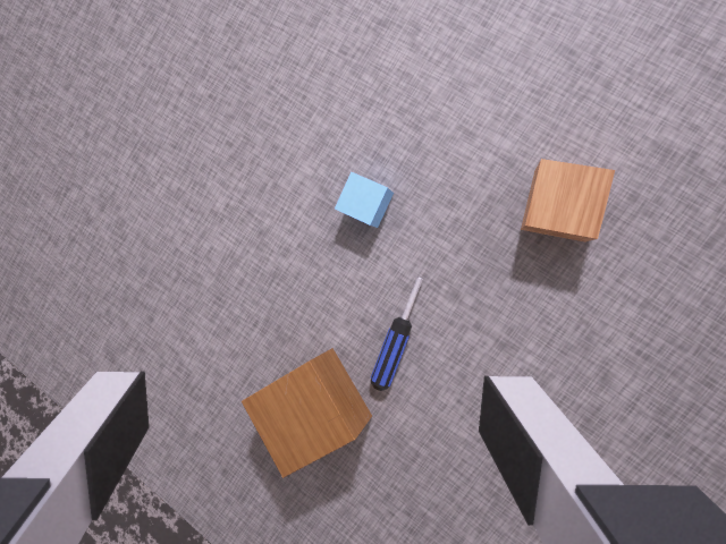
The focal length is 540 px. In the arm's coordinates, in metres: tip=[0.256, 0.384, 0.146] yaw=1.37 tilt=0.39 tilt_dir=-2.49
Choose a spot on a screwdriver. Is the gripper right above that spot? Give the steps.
Screwdriver: pixel (394, 346)
Where the gripper would land: (418, 317)
Error right in the picture ≈ -0.015 m
Error up in the picture ≈ -0.018 m
Picture right, in the arm's axes = (cos(yaw), sin(yaw)) = (cos(1.37), sin(1.37)) = (0.199, 0.980)
Picture up, in the arm's axes = (-sin(yaw), cos(yaw)) = (-0.980, 0.199)
Move = error right * picture right + error up * picture up = -0.015 * (0.199, 0.980) + (-0.018) * (-0.980, 0.199) = (0.015, -0.018) m
Target = tip + move = (0.256, 0.384) + (0.015, -0.018) = (0.271, 0.366) m
Length of the move = sqrt(0.015^2 + (-0.018)^2) = 0.023 m
Lined up (within 0.02 m)? 0.023 >= 0.02, so no
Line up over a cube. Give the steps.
Cube: pixel (364, 200)
Where the gripper would land: (418, 317)
Error right in the picture ≈ -0.033 m
Error up in the picture ≈ 0.079 m
Picture right, in the arm's axes = (cos(yaw), sin(yaw)) = (cos(1.37), sin(1.37)) = (0.199, 0.980)
Picture up, in the arm's axes = (-sin(yaw), cos(yaw)) = (-0.980, 0.199)
Move = error right * picture right + error up * picture up = -0.033 * (0.199, 0.980) + 0.079 * (-0.980, 0.199) = (-0.084, -0.017) m
Target = tip + move = (0.256, 0.384) + (-0.084, -0.017) = (0.172, 0.367) m
Length of the move = sqrt((-0.084)^2 + (-0.017)^2) = 0.086 m
Lined up before moving (within 0.02 m)? 0.086 >= 0.02, so no
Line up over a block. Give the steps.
Block: pixel (307, 413)
Where the gripper would land: (418, 317)
Error right in the picture ≈ -0.062 m
Error up in the picture ≈ -0.057 m
Picture right, in the arm's axes = (cos(yaw), sin(yaw)) = (cos(1.37), sin(1.37)) = (0.199, 0.980)
Picture up, in the arm's axes = (-sin(yaw), cos(yaw)) = (-0.980, 0.199)
Move = error right * picture right + error up * picture up = -0.062 * (0.199, 0.980) + (-0.057) * (-0.980, 0.199) = (0.044, -0.072) m
Target = tip + move = (0.256, 0.384) + (0.044, -0.072) = (0.300, 0.312) m
Length of the move = sqrt(0.044^2 + (-0.072)^2) = 0.084 m
Lined up before moving (within 0.02 m)? 0.084 >= 0.02, so no
